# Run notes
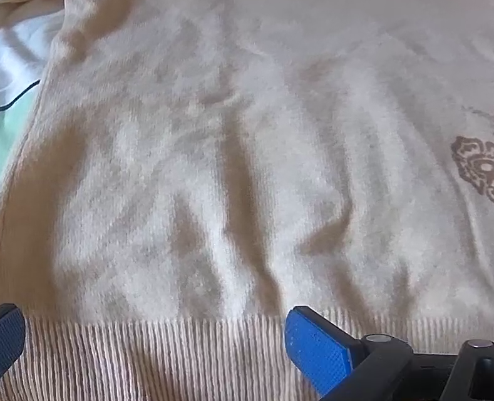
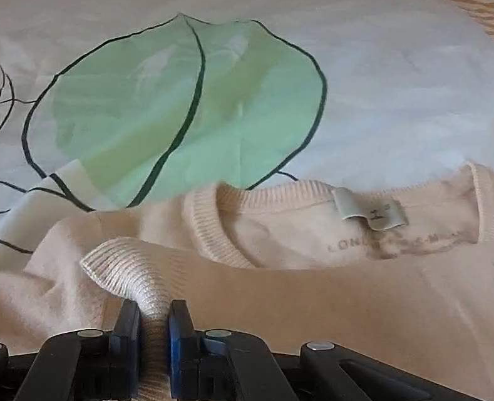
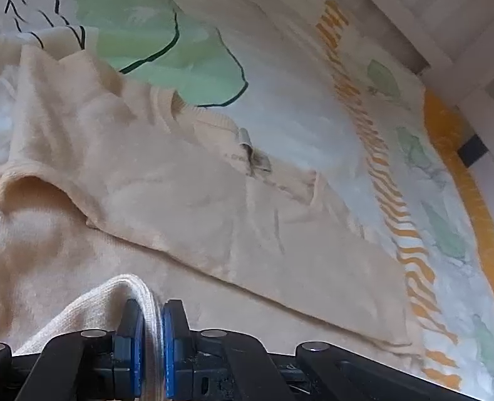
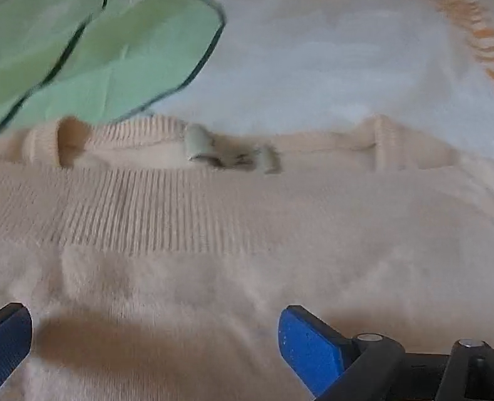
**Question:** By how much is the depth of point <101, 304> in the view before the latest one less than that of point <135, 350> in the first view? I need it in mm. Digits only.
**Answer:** 32

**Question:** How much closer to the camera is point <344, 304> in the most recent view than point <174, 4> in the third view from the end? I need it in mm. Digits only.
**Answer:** 275

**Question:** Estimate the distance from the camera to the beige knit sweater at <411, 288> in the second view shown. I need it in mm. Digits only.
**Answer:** 218

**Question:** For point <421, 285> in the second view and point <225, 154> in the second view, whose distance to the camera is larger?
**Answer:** point <225, 154> in the second view

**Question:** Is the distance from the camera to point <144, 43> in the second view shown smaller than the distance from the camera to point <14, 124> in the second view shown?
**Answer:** no

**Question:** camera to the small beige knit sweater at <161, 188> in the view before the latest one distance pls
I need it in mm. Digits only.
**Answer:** 285

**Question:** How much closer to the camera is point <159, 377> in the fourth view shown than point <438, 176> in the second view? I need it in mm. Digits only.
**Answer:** 146

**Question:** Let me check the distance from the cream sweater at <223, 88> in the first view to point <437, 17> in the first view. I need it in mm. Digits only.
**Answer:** 185

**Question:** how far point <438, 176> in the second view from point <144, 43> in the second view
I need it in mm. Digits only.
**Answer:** 265

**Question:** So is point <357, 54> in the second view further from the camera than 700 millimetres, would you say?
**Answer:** no

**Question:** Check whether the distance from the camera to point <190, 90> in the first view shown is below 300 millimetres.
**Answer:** yes

